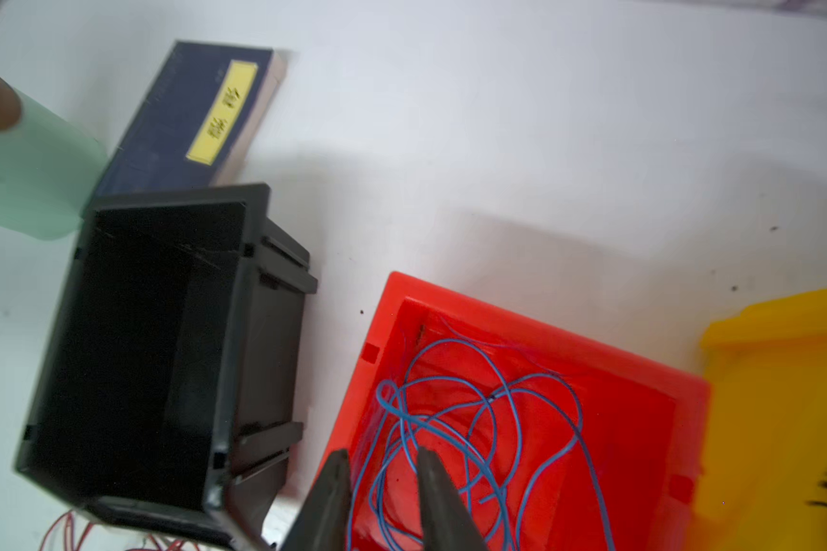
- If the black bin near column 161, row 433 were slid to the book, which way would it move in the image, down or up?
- Up
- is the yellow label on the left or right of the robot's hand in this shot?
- Left
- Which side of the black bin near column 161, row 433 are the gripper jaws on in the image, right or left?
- Right
